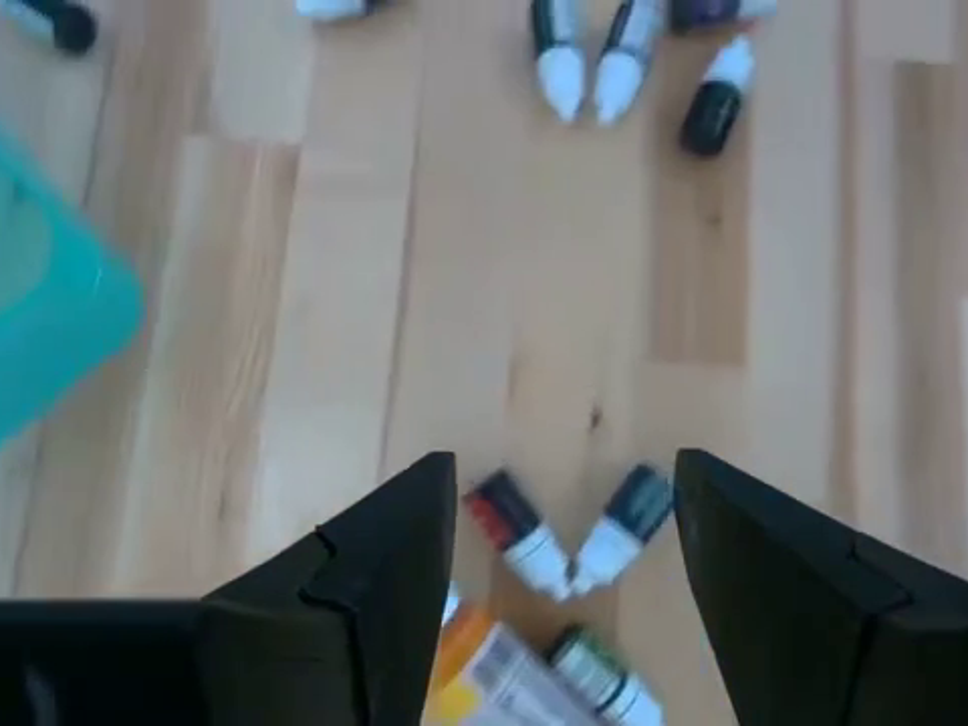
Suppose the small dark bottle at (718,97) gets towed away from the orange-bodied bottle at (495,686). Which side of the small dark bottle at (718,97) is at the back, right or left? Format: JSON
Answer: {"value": "left"}
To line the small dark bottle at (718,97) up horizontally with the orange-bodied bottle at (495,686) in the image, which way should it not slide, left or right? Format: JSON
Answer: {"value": "right"}
